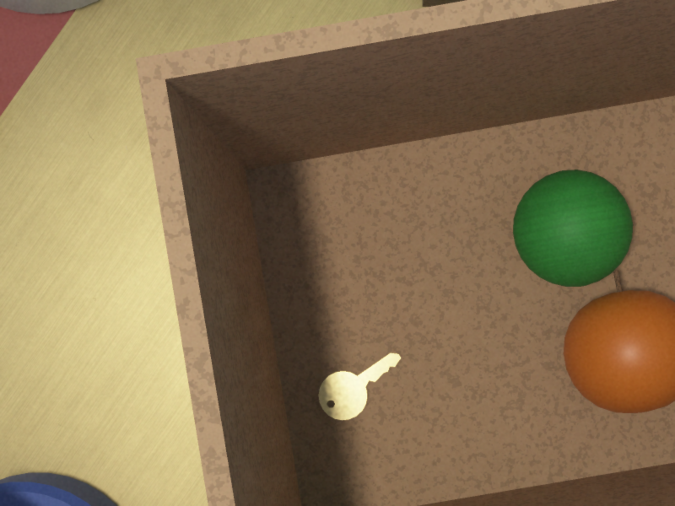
<question>How far does the key at [351, 389] lie from the point of view of this shot? Give it in centimeters. Roughly is fine.</question>
<answer>Maybe 52 cm.</answer>
<question>Guess how far the ball at [573, 228] is from the lens. Give it in centimeters. Roughly is fine.</question>
<answer>That's 47 cm.</answer>
<question>What's the camera's distance to the spot at pixel [344, 5]? Give it in centimeters. Roughly is fine.</question>
<answer>I'd say 54 cm.</answer>
<question>What distance is the spot at pixel [319, 485] from the camera at? Give it in centimeters. Roughly is fine.</question>
<answer>Roughly 52 cm.</answer>
<question>Camera-to-spot at pixel [490, 122] range? Give it in centimeters. Roughly is fine.</question>
<answer>51 cm.</answer>
